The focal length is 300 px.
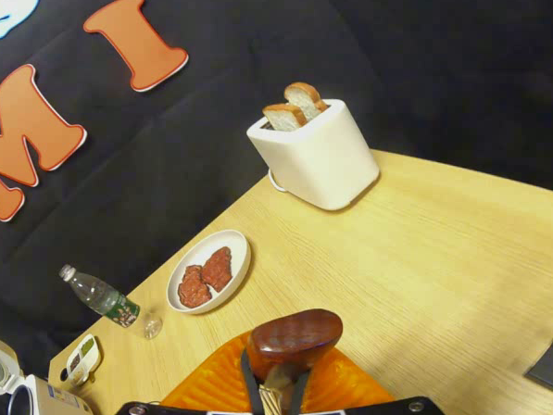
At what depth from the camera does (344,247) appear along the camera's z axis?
16.76 inches

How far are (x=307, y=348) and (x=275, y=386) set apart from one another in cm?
2.8

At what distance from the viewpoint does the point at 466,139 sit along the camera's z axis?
75.3 cm

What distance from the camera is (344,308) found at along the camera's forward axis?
1.117 ft

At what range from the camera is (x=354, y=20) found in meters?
0.706

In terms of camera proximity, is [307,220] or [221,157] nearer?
[307,220]

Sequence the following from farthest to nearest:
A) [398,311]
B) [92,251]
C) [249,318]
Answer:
1. [92,251]
2. [249,318]
3. [398,311]

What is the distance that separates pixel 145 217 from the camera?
758mm

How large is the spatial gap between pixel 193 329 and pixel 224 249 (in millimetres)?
194

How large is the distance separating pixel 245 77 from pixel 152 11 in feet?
1.140

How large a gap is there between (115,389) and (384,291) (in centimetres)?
54.5

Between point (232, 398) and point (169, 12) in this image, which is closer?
point (232, 398)

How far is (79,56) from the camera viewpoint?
0.536m

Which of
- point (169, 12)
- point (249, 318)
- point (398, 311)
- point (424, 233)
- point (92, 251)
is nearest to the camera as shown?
point (398, 311)

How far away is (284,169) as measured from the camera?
20.05 inches

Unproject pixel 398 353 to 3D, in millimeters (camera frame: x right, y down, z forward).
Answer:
(124, 169, 252)

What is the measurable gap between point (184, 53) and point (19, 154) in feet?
1.743

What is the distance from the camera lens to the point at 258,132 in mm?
518

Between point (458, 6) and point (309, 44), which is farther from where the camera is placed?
point (309, 44)

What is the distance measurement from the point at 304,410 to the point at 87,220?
2.621ft

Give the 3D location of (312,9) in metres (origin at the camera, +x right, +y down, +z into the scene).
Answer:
(0.117, -0.702, 0.739)

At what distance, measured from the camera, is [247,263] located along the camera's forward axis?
50.0 cm

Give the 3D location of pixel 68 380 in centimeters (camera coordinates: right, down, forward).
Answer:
(-54.5, 52.4, 50.9)
